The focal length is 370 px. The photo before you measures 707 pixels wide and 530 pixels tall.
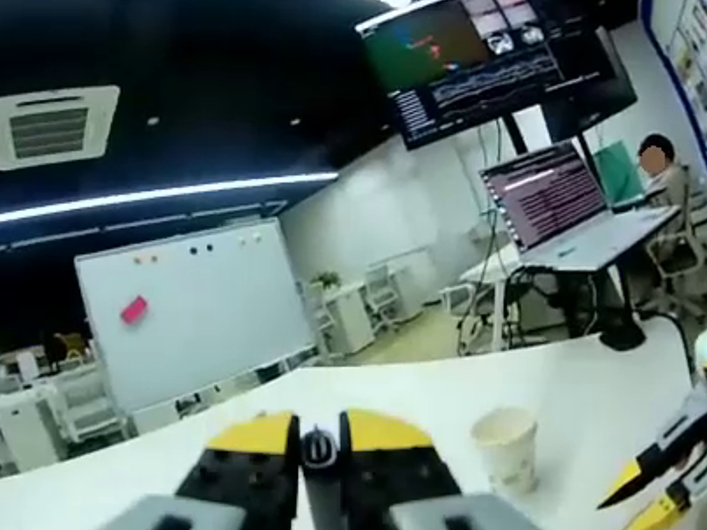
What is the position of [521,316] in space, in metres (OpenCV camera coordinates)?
(1.238, 0.395, 2.496)

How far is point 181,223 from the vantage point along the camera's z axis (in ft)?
17.384

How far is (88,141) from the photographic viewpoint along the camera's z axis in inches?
82.24

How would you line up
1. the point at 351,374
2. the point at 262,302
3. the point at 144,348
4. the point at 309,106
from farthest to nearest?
the point at 309,106
the point at 262,302
the point at 144,348
the point at 351,374

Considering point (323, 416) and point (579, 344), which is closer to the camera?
point (579, 344)

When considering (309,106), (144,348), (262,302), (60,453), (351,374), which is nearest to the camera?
(351,374)

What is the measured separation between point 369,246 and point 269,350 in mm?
4304

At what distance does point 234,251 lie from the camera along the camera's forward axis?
4.775 feet

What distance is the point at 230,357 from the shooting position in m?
1.345

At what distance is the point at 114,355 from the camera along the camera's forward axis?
1.055 metres

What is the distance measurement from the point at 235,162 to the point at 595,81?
4296 mm

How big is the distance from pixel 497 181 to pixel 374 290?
411.0 centimetres

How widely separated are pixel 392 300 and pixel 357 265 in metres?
1.059

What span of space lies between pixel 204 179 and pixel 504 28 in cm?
439.1

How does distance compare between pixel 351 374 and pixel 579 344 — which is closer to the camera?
pixel 579 344

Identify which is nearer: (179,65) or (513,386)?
(513,386)

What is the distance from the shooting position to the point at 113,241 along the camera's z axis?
475.1cm

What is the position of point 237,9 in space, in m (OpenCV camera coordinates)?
(-0.728, -1.659, 1.898)

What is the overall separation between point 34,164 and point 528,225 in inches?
122.63

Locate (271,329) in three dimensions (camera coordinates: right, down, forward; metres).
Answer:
(-0.337, 0.268, 1.487)

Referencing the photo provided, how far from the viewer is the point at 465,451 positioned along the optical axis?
45.9 cm

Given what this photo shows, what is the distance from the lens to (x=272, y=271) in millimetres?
1553

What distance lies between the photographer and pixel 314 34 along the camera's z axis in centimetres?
250.8
